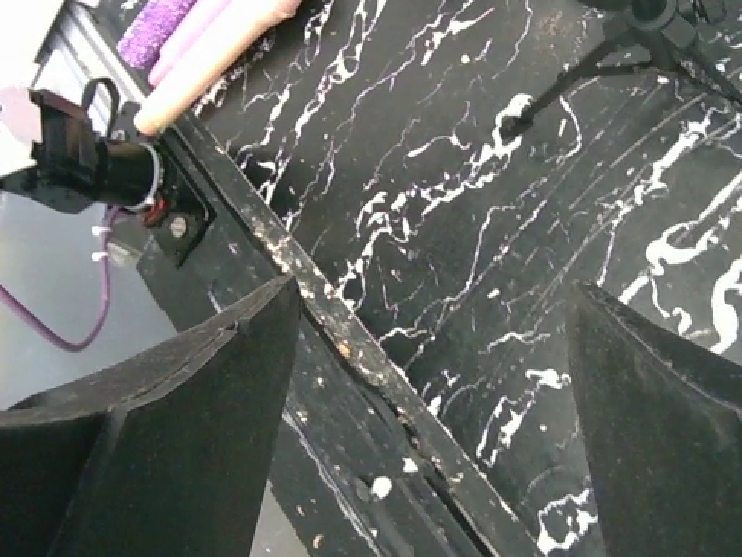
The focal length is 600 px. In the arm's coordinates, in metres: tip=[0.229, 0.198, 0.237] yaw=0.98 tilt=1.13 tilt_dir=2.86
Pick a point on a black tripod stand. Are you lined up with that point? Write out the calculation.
Black tripod stand: pixel (660, 14)
Going straight down, the gripper lands at: (648, 305)
Gap right in the image ≈ 0.036 m
Gap up in the image ≈ 0.123 m
Image right, in the arm's axes = (cos(yaw), sin(yaw)) = (cos(0.98), sin(0.98)) = (0.557, 0.830)
Image up, in the arm's axes = (-sin(yaw), cos(yaw)) = (-0.830, 0.557)
Move = gap right × image right + gap up × image up = 0.036 × (0.557, 0.830) + 0.123 × (-0.830, 0.557) = (-0.082, 0.098) m
Goal = tip + move = (0.229, 0.198) + (-0.082, 0.098) = (0.147, 0.296) m
Length of the move = √((-0.082)² + 0.098²) = 0.128 m
Lined up (within 0.02 m)? 0.128 ≥ 0.02, so no
